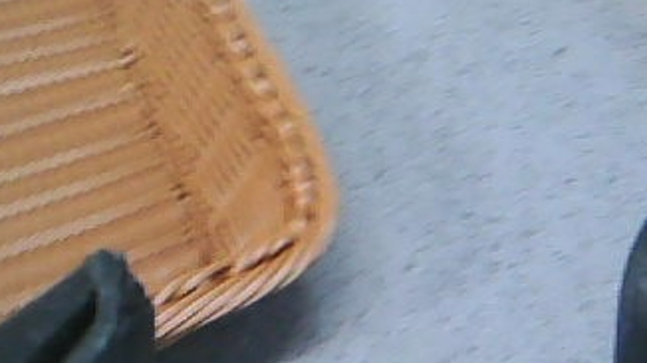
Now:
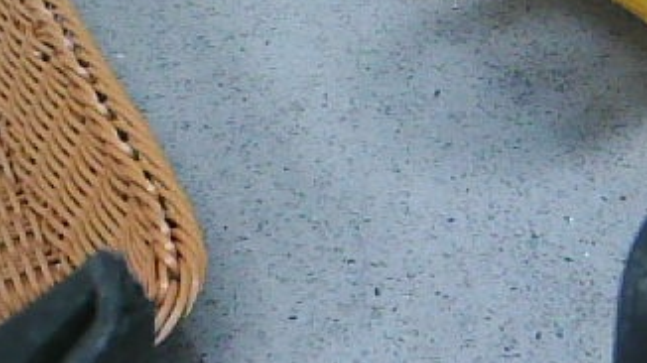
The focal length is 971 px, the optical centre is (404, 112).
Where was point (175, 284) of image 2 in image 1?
[312, 223]
